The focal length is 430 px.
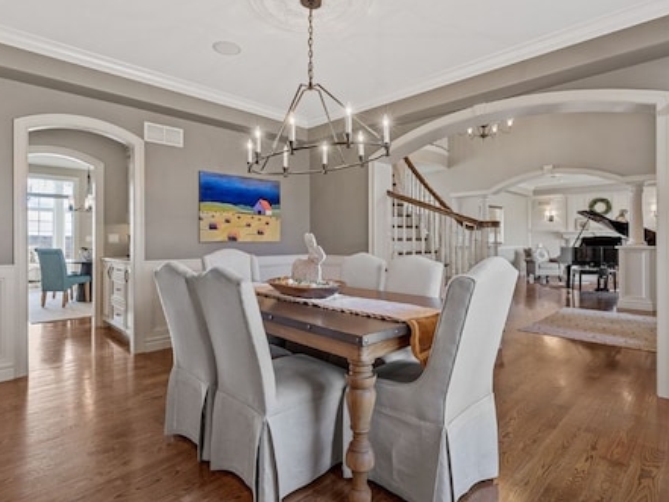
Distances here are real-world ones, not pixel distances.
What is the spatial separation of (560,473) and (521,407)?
82 cm

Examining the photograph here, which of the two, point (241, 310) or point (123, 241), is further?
point (123, 241)

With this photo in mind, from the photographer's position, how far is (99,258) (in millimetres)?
5645

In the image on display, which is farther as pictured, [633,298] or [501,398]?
[633,298]

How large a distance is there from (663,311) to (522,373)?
3.68ft

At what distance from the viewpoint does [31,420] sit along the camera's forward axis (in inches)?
108

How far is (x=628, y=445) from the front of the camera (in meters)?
2.34

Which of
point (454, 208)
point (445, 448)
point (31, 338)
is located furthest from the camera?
point (454, 208)

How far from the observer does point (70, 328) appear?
17.6ft

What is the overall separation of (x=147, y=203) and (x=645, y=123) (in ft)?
24.2

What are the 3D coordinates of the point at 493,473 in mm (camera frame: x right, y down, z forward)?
(753, 1049, 2006)

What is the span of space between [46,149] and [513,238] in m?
11.1

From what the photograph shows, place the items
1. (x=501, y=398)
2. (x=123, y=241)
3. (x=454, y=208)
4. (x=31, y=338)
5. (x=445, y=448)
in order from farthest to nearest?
(x=454, y=208) → (x=123, y=241) → (x=31, y=338) → (x=501, y=398) → (x=445, y=448)

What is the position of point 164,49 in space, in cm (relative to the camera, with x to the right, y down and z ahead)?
(-135, -161, 339)

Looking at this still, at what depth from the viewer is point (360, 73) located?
3.82 meters

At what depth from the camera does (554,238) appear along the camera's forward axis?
1247 centimetres

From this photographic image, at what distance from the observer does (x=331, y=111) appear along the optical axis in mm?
4872

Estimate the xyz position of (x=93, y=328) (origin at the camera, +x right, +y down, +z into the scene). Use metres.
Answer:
(-3.01, 0.96, 5.41)

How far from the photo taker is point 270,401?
6.07 ft

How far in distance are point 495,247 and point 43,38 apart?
597cm

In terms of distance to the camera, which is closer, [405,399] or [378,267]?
[405,399]

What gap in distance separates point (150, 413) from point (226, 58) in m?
2.78

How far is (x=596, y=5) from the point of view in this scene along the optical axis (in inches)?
105
